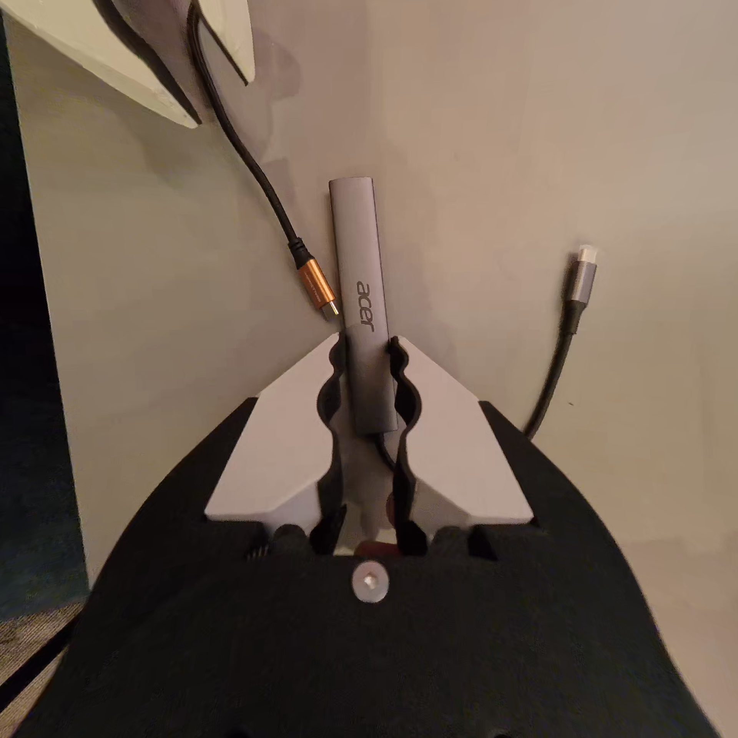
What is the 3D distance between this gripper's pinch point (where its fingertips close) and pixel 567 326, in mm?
102

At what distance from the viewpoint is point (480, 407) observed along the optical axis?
9.1cm

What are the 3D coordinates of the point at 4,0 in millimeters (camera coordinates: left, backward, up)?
(101, -86, 102)

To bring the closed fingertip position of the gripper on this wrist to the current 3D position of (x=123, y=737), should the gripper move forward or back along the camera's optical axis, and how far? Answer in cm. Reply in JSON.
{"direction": "back", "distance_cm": 11.6}

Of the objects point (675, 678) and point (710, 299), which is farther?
point (710, 299)

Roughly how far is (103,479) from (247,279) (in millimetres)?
116

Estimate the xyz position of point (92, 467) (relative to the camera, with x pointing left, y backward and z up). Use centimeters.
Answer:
(13.0, -14.5, -4.6)

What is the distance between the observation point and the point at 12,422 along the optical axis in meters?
0.188

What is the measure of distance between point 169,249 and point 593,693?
190 millimetres

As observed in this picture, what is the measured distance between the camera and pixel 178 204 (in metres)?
0.147

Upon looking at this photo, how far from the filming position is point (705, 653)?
0.565 feet

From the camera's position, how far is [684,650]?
0.171 metres

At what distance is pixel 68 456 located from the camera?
0.639 ft

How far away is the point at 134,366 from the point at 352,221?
0.123 meters

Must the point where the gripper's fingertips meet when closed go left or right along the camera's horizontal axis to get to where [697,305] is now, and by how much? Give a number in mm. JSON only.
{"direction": "right", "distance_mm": 179}

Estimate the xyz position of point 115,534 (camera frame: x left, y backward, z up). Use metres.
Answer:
(0.120, -0.146, -0.078)

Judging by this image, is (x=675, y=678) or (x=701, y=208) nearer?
(x=675, y=678)

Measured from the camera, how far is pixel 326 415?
101 millimetres

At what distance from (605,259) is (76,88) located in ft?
0.885

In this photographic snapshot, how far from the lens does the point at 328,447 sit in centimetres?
7.8

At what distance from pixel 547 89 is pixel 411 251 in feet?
0.364

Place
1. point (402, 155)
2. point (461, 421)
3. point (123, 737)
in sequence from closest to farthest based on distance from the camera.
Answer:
point (123, 737) → point (461, 421) → point (402, 155)

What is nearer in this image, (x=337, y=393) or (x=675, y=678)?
(x=675, y=678)

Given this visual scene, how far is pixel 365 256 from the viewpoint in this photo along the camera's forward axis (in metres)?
0.147

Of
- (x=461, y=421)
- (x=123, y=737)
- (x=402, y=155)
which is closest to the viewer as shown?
(x=123, y=737)

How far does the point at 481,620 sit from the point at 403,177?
0.566 feet

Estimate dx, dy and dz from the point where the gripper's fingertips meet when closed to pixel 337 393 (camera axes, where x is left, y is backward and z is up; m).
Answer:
(0.011, 0.047, -0.024)
